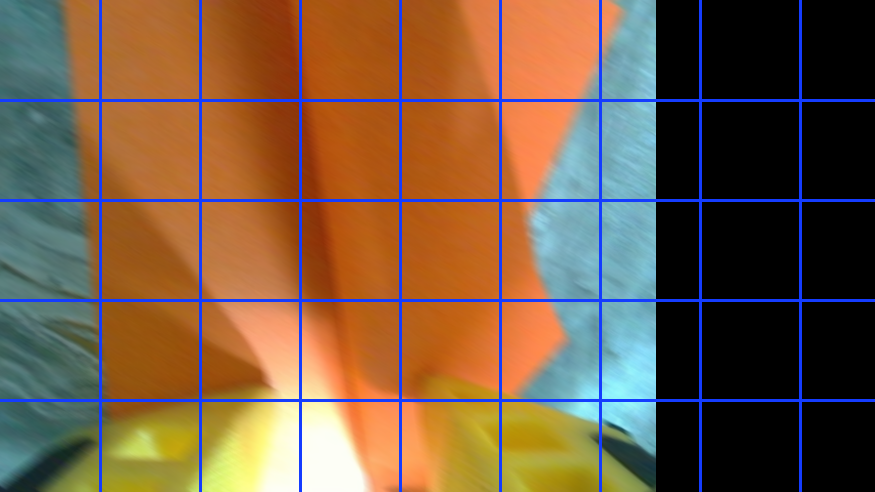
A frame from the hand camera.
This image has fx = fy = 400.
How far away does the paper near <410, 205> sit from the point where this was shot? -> 81 mm from the camera.
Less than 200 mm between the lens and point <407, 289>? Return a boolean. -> True
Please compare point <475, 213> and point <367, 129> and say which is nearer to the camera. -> That's point <367, 129>.
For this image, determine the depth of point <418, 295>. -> Roughly 92 mm.
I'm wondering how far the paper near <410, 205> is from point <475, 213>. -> It's about 19 mm.
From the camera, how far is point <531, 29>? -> I'd say 79 mm.
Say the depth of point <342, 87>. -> Estimated at 65 mm.
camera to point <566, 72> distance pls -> The depth is 91 mm.
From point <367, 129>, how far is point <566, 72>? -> 55 mm or so.
